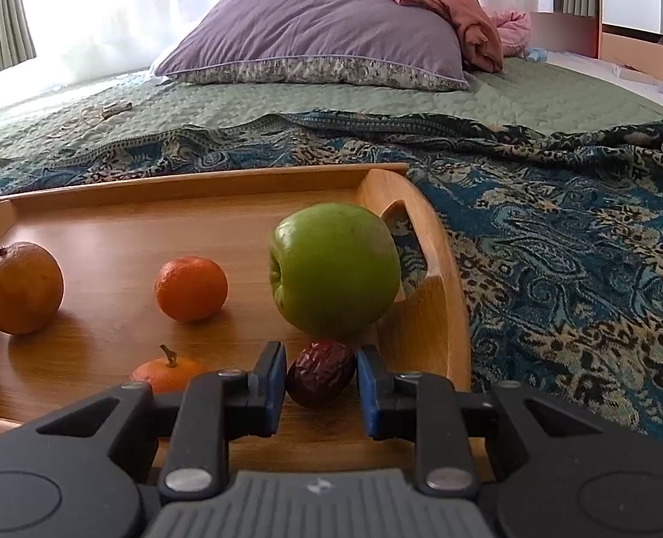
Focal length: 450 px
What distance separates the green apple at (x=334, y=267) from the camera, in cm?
17.2 centimeters
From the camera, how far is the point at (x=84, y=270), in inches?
10.0 inches
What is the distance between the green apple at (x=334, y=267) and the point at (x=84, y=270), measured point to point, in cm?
17.9 centimeters
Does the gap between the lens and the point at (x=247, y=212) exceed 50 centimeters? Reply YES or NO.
NO
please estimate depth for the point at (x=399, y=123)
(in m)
0.438 meters
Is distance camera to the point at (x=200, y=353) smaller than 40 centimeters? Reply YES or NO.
YES
